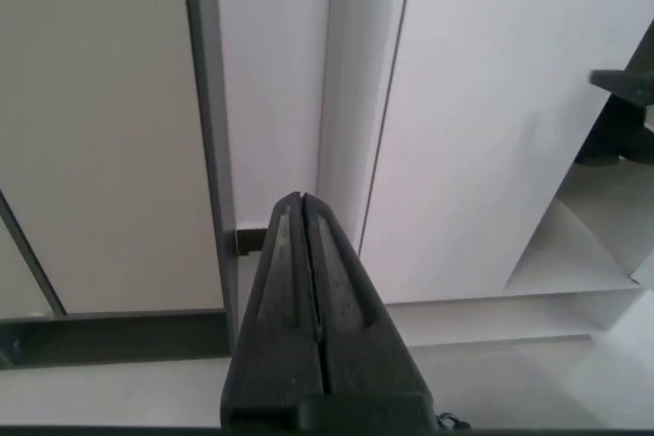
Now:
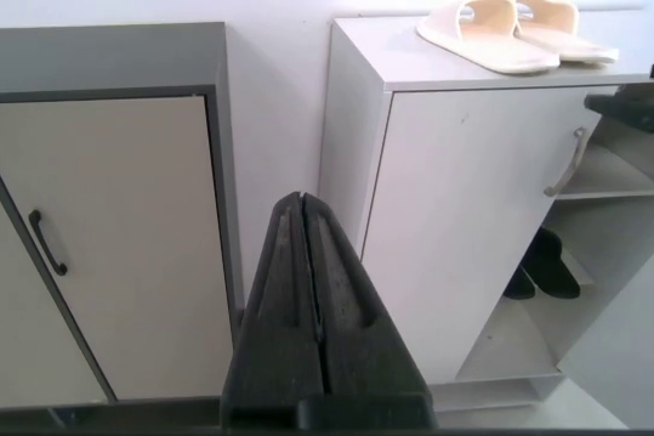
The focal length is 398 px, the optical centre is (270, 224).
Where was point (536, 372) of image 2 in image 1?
[606, 283]
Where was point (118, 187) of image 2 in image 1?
out of view
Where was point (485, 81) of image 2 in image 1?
out of view
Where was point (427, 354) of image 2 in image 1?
[478, 241]
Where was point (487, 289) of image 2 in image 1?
[572, 117]
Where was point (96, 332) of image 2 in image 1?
[23, 175]
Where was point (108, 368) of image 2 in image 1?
[49, 255]
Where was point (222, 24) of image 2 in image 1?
out of view
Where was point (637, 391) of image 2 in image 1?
out of view
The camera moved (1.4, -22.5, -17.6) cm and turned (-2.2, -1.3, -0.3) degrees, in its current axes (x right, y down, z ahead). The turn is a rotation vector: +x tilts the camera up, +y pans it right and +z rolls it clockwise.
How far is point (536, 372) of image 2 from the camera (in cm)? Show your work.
In image 1: (606, 283)
Lens distortion: small
Without the rotation = (606, 283) rotated by (2.2, 1.3, 0.3) degrees = (620, 270)
Parallax in y = 270 − 372 = -102 px
Pixels from centre = 270 − 224 = 46 px
Depth = (focal length × move down − pixels from centre × move ahead) / parallax = (398 × (-22.5) − 46 × (-17.6)) / (-102) = (-8955 − (-809.6)) / (-102) = -8145.4 / (-102) = 79.9 cm
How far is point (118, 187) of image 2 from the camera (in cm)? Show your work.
In image 1: out of view, so can't triangulate
Depth ≈ 39.4 cm
